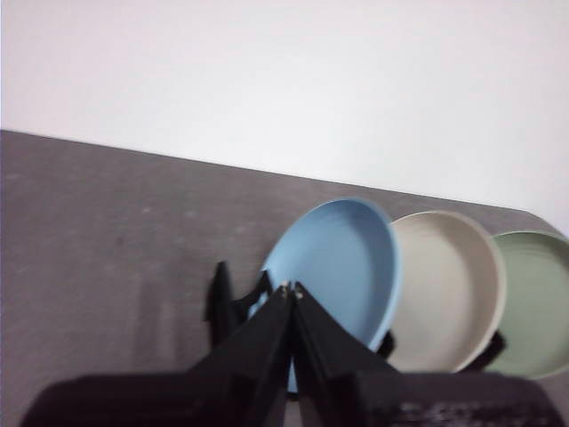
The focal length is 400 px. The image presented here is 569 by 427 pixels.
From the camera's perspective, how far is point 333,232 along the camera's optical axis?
0.461 metres

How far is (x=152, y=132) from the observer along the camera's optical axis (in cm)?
75.4

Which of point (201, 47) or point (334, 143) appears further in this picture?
point (334, 143)

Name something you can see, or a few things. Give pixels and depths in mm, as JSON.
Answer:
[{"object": "blue plate", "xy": [342, 258], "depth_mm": 438}]

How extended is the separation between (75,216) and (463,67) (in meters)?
0.738

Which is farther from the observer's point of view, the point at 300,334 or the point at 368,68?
the point at 368,68

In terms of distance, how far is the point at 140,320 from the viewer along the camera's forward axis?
0.433 meters

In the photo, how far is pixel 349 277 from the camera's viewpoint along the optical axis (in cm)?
41.7

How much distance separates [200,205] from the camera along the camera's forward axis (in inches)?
25.95

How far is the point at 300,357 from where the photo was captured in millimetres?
105

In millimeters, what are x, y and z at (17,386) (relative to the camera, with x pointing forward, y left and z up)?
(339, 230, -145)

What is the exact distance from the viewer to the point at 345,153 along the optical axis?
878 millimetres

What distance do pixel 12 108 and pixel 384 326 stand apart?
0.697 m

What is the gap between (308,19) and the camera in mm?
710

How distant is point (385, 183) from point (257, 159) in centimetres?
31.2

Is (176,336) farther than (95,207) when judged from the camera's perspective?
No

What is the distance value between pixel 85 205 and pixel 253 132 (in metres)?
0.349

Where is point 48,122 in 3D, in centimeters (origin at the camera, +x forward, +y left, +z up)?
(70.2, 42.0, 15.9)
